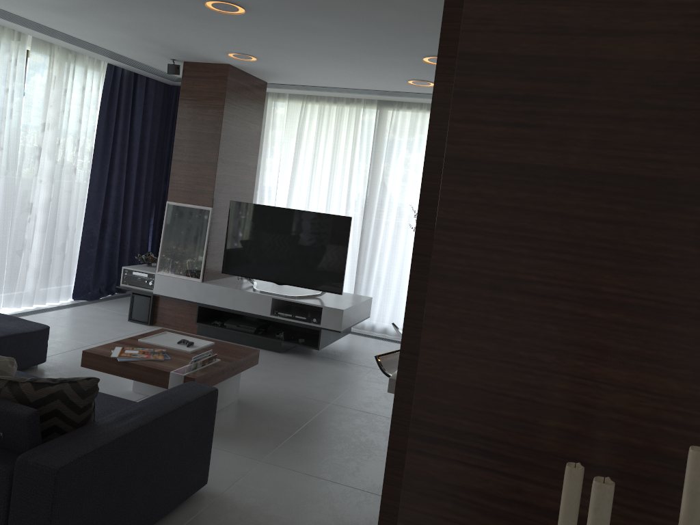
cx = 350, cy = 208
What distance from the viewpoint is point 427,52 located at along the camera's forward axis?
14.1ft

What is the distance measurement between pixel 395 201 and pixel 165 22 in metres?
3.20

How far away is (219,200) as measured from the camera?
5741mm

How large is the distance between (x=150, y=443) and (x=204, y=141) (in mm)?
3684

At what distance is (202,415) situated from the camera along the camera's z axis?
2749 mm

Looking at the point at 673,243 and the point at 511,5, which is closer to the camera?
the point at 673,243

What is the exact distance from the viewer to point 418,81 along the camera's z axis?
5302 millimetres

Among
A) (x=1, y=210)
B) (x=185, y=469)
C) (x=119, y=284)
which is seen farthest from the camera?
(x=119, y=284)

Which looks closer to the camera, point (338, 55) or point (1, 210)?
point (338, 55)

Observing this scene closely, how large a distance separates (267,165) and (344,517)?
487cm

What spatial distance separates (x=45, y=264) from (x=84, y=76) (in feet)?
6.32

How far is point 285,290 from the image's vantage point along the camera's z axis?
5731mm

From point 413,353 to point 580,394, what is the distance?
1.81 metres

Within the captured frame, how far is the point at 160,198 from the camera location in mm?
7451

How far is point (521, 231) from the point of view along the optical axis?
688mm

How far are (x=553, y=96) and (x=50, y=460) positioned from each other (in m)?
2.01

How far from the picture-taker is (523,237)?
69 centimetres

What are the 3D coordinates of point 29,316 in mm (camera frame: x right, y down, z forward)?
(-2958, 1000, 5577)

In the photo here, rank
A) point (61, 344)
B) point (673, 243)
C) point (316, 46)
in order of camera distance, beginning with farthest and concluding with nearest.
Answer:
point (61, 344)
point (316, 46)
point (673, 243)

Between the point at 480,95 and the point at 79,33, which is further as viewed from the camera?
the point at 79,33

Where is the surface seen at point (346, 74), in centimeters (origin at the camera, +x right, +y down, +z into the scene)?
(-3, -120, 544)

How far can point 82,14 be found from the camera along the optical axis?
443cm

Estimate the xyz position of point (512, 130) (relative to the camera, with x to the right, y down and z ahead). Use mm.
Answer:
(187, -90, 694)
